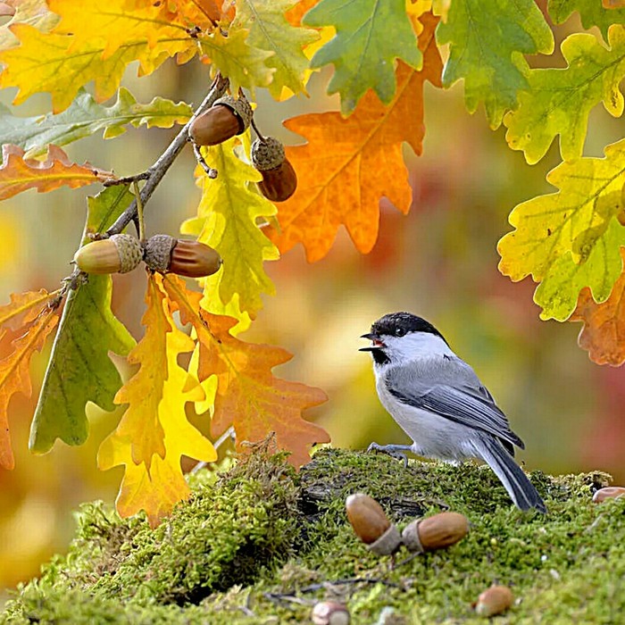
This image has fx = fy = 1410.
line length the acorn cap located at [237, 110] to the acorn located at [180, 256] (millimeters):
56
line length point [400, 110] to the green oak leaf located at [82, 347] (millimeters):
152
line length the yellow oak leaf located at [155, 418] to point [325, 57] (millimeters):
146
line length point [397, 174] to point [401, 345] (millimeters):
165
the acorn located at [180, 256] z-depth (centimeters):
50.0
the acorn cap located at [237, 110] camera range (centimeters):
50.1
